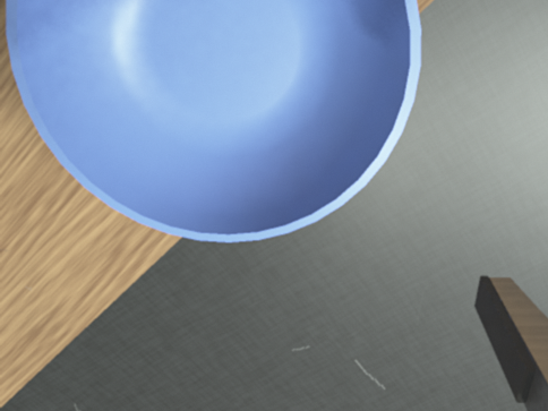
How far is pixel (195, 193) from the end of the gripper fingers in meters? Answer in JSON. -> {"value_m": 0.088}
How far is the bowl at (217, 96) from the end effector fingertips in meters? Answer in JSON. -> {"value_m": 0.100}
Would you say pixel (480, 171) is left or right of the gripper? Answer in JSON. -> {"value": "right"}
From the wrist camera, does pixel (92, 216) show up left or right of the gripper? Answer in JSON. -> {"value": "left"}
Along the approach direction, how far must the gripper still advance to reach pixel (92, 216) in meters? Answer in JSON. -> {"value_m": 0.100}
